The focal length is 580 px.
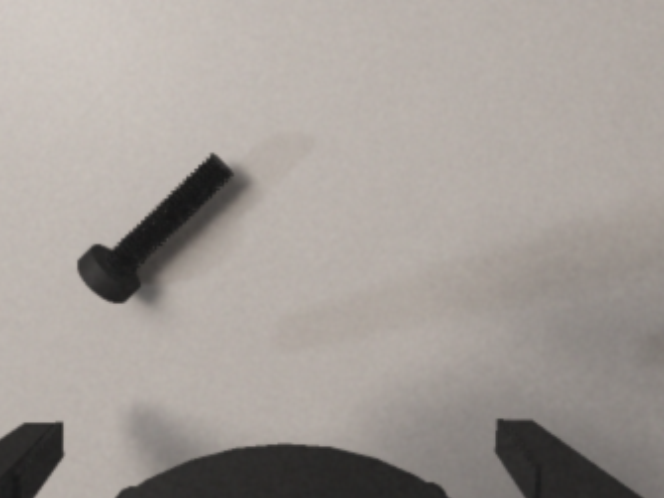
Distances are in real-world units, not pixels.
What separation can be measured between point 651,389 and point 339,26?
0.125 metres

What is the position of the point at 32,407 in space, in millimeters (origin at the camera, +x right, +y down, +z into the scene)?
(-78, 41, 152)

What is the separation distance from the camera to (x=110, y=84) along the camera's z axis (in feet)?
0.460

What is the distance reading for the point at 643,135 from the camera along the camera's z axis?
0.147 metres

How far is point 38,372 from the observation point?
0.151 meters

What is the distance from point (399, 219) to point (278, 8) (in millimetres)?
61

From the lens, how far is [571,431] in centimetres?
15.8

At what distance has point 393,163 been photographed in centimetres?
14.6

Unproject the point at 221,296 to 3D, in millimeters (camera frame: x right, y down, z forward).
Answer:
(-29, 12, 149)

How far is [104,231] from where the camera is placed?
0.146 meters

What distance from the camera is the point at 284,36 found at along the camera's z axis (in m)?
0.140

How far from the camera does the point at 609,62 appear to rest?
0.144m

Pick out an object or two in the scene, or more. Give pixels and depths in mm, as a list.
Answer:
- bolt (141, 243): 136 mm
